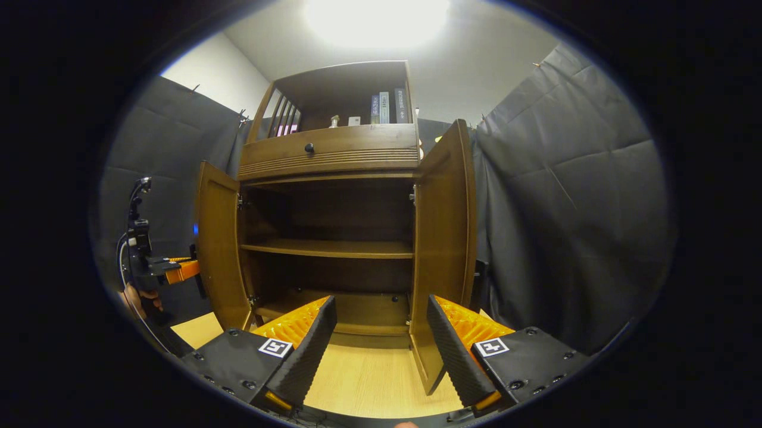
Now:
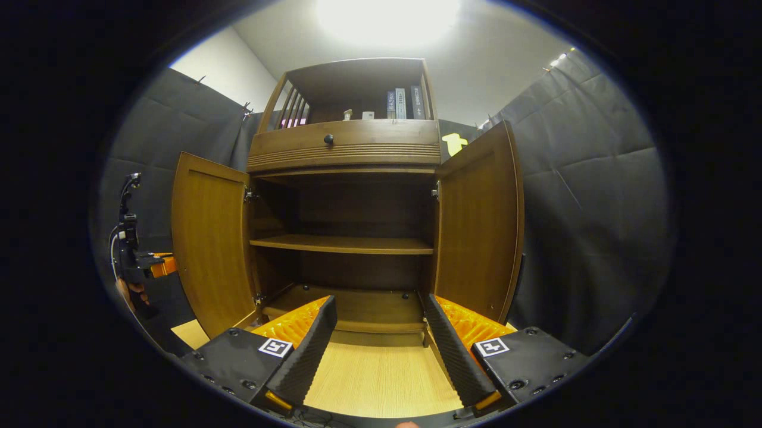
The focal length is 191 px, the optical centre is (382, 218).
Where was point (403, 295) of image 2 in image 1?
[393, 298]
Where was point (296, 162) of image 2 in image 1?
[281, 171]
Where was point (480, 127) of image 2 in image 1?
[473, 127]
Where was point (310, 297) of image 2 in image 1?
[307, 298]
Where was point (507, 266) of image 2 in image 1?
[462, 273]
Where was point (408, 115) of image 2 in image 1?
[391, 119]
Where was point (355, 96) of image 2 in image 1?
[343, 100]
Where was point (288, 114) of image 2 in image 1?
[278, 121]
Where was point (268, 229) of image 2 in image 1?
[259, 234]
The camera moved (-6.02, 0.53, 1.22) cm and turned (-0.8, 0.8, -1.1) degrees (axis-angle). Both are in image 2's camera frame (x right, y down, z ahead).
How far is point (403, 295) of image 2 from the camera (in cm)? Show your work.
Same point in image 1: (393, 298)
Lens distortion: too large to triangulate
Estimated depth ≈ 74.8 cm
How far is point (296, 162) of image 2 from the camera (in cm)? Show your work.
Same point in image 1: (281, 171)
Lens distortion: too large to triangulate
Estimated depth ≈ 45.7 cm
